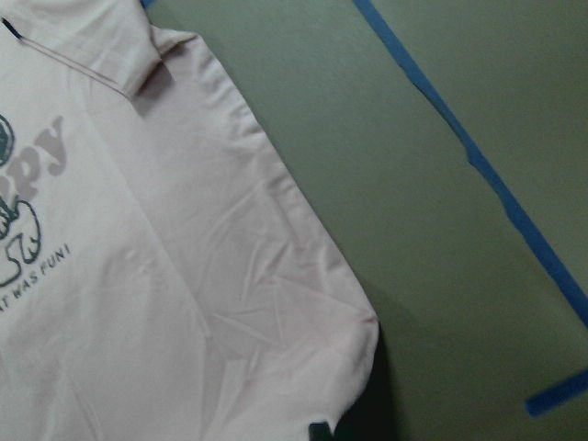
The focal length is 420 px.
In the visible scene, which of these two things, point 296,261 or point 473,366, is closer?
point 473,366

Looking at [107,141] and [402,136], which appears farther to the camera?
[107,141]

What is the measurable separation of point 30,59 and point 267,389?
0.361 metres

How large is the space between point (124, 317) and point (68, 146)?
15.6 cm

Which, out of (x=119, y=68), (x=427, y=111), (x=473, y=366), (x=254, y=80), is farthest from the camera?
(x=119, y=68)

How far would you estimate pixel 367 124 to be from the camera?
0.298 m

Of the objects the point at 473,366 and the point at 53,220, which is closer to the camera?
the point at 473,366

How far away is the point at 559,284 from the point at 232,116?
9.76 inches

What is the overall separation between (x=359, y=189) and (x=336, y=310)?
83mm

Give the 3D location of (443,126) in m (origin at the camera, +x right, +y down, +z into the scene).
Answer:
(0.099, -0.062, 0.284)

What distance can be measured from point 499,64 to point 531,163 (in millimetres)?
69

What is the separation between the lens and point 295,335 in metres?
0.283

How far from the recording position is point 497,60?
0.279 meters

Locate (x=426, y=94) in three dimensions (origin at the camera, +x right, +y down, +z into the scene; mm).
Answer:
(89, -85, 288)

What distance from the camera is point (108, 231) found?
33.6cm

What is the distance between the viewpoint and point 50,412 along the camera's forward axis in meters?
0.332

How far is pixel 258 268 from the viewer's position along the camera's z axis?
30.1 centimetres

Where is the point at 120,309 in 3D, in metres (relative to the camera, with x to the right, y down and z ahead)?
(-0.134, 0.069, 0.327)

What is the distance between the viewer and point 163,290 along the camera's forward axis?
31.8cm

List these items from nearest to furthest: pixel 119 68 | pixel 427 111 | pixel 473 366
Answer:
pixel 473 366 → pixel 427 111 → pixel 119 68

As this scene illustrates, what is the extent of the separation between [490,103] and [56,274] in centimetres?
35.1

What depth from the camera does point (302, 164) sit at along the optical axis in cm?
30.7

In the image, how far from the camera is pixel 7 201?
0.372 metres
